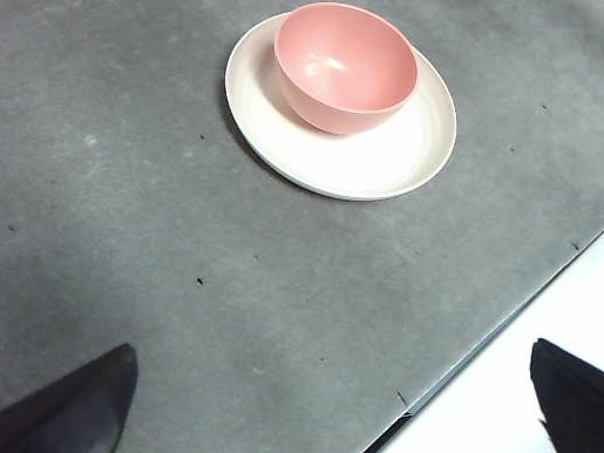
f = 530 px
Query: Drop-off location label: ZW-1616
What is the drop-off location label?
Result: ZW-1616
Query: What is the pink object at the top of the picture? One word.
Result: Bowl
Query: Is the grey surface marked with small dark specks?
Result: Yes, it is.
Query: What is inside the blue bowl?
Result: The bowl is pink, not blue, and it is empty.
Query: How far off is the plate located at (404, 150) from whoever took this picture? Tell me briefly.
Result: Roughly 0.457 metres.
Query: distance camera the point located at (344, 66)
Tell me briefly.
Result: Depth: 0.483 metres.
